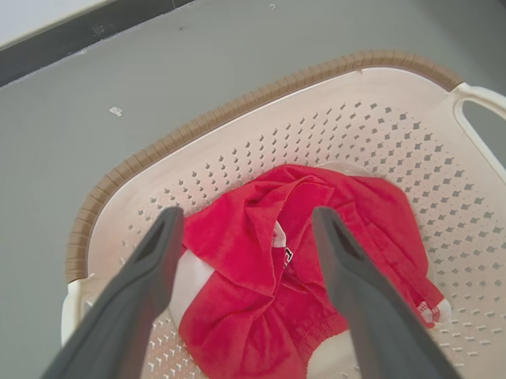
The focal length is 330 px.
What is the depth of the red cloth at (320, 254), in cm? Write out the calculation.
Real span ~ 21.9 cm
Edges: (183, 340), (407, 201)
Span in pixels = sqrt((407 - 183)**2 + (340 - 201)**2) = 264 px
Distance = focal length * real span / span in pixels = 330 * 21.9 / 264 = 27.4 cm
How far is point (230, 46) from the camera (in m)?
0.431
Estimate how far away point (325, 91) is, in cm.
24.4
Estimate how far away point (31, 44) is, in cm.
39.4
